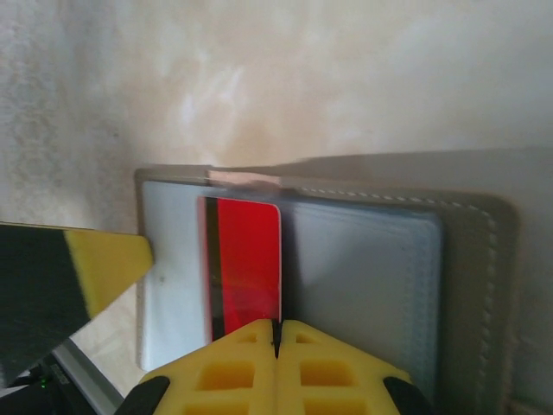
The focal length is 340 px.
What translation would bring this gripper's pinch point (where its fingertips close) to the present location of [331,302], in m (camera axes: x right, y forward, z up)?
(0.015, 0.001, 0.010)

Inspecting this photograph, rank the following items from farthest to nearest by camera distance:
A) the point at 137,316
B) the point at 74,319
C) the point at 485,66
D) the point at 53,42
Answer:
the point at 53,42
the point at 137,316
the point at 74,319
the point at 485,66

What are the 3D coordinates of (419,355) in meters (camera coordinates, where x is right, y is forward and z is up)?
(0.033, 0.079, -0.034)

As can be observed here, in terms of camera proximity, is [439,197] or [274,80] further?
[274,80]

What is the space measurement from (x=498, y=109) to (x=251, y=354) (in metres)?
0.071

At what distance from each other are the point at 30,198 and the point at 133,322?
22.9 centimetres

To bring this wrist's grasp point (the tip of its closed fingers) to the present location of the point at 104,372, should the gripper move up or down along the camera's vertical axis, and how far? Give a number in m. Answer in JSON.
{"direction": "down", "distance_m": 0.086}

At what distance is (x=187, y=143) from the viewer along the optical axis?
0.459 feet

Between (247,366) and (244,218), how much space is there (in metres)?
0.049

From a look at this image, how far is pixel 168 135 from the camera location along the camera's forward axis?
14.9 cm

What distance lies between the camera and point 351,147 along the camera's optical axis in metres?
0.089

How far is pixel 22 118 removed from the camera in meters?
0.321

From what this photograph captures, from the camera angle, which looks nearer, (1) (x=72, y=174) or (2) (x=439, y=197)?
(2) (x=439, y=197)

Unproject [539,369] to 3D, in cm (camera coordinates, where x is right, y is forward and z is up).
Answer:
(5.2, 6.7, -3.1)

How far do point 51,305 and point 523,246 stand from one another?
0.145 m

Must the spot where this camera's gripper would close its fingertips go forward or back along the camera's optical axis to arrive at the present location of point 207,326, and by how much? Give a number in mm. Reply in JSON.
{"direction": "forward", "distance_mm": 41}

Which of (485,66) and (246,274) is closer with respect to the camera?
(485,66)

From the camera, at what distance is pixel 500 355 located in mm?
70

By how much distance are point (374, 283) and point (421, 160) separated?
0.104ft

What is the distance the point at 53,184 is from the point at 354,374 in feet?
0.984

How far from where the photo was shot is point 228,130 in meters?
0.122

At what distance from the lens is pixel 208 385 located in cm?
7.2

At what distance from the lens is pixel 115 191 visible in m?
0.196

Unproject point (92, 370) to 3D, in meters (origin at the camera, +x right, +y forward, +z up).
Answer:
(-0.172, 0.315, -0.149)

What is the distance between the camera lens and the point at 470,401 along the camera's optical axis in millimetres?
75

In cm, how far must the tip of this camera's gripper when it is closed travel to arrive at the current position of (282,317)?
1.3

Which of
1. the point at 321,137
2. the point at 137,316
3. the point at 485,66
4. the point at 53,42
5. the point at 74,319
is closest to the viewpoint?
the point at 485,66
